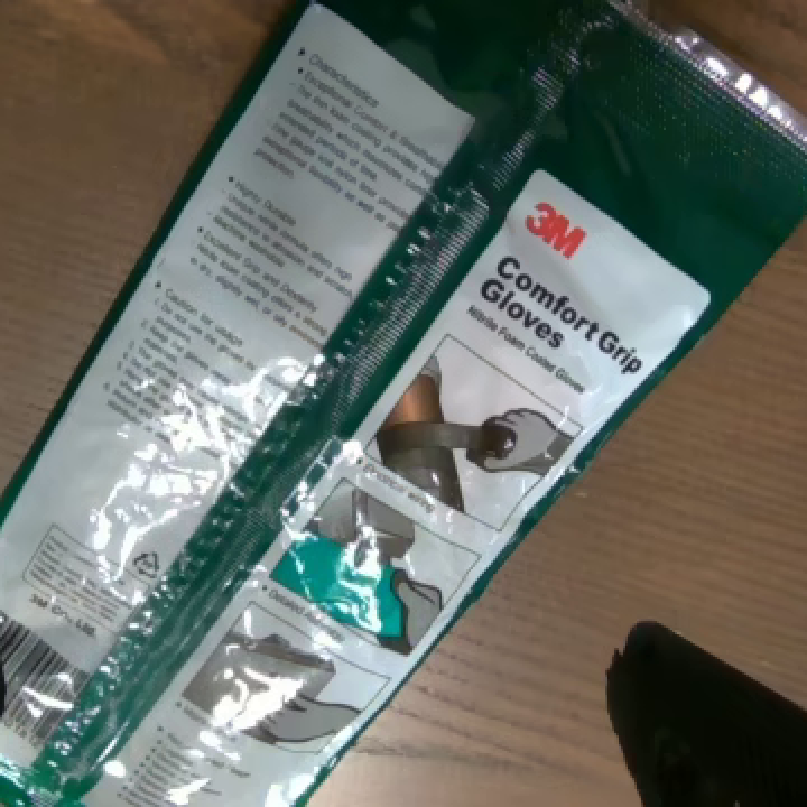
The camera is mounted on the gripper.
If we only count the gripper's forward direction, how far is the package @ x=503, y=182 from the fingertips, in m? 0.125 m
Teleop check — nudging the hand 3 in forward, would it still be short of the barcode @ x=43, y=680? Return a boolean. true
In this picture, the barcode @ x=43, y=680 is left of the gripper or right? left
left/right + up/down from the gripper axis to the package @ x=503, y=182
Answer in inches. right 2.1 in, up 1.6 in
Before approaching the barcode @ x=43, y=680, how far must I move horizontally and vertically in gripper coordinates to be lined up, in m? left 0.085 m, down 0.116 m
